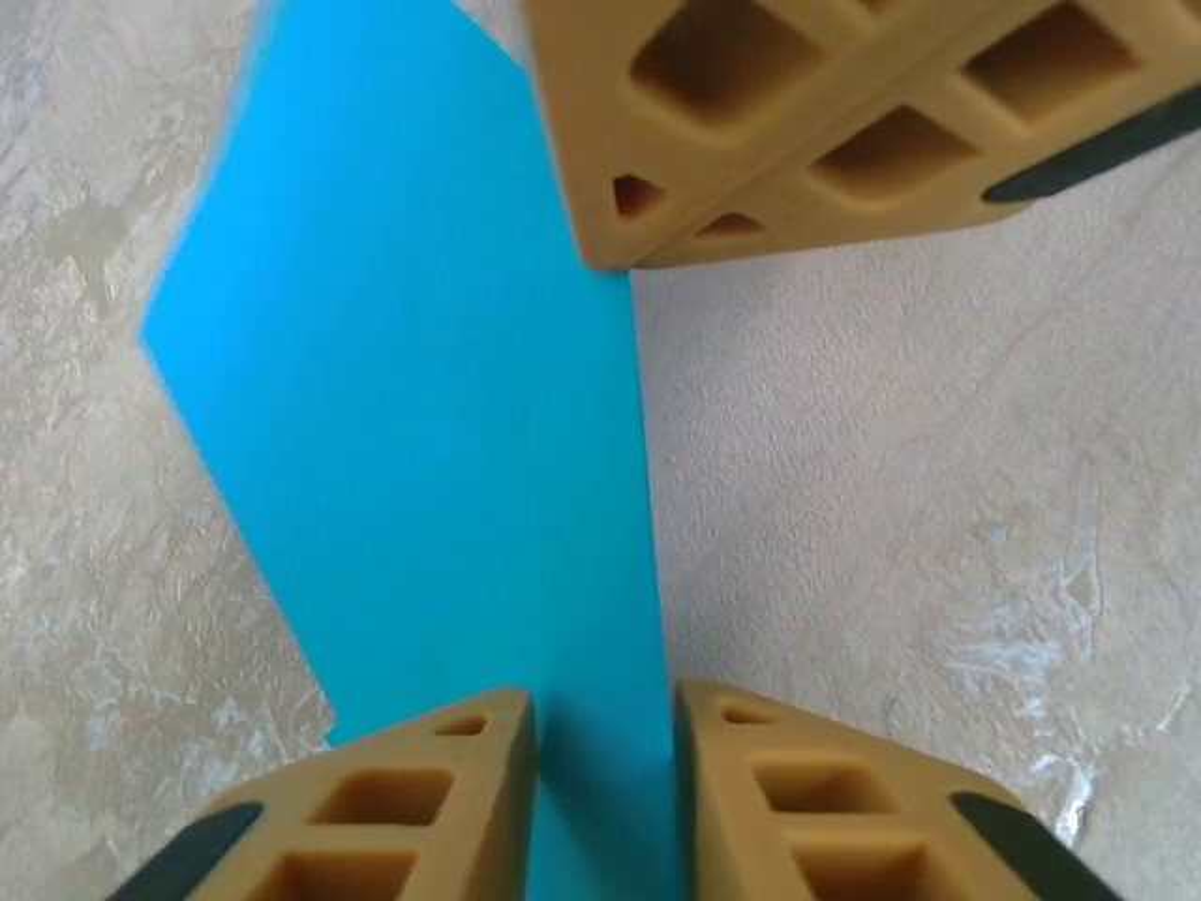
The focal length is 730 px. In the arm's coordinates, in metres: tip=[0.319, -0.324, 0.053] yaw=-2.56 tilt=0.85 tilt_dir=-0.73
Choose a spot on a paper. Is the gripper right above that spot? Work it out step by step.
Paper: pixel (398, 366)
Going straight down, the gripper lands at: (605, 713)
Offset right in the image ≈ -0.051 m
Offset up in the image ≈ 0.068 m
Image right, in the arm's axes = (cos(yaw), sin(yaw)) = (cos(-2.56), sin(-2.56)) = (-0.836, -0.549)
Image up, in the arm's axes = (-sin(yaw), cos(yaw)) = (0.549, -0.836)
Move = offset right × image right + offset up × image up = -0.051 × (-0.836, -0.549) + 0.068 × (0.549, -0.836) = (0.080, -0.029) m
New position = tip + move = (0.319, -0.324) + (0.080, -0.029) = (0.399, -0.353) m
Length of the move = √(0.080² + (-0.029)²) = 0.085 m
Lined up (within 0.02 m)? 0.085 ≥ 0.02, so no
